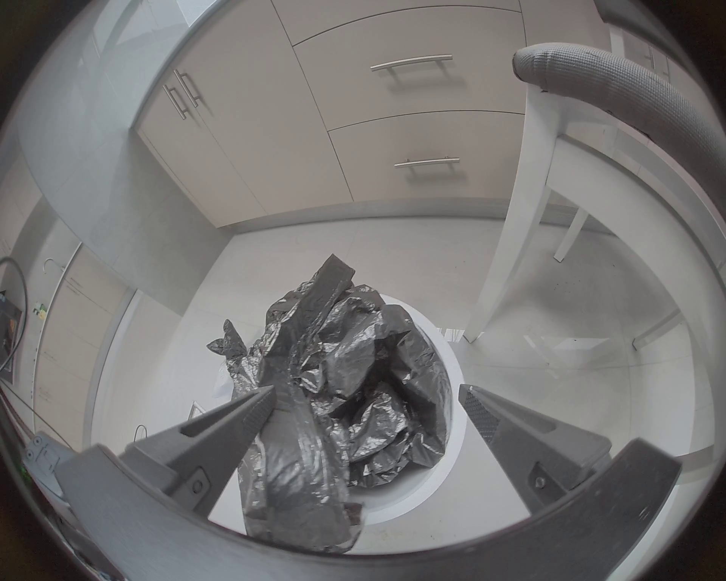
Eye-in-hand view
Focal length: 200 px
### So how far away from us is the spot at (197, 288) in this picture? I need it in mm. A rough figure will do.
801

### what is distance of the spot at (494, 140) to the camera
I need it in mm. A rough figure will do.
313

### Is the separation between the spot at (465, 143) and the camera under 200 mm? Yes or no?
No.

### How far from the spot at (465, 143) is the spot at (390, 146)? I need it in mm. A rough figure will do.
175

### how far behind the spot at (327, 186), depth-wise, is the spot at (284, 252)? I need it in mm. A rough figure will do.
179

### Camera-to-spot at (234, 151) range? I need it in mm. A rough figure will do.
469

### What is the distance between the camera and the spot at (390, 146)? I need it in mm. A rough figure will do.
404

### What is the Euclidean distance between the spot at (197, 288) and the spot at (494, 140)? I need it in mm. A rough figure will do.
1264

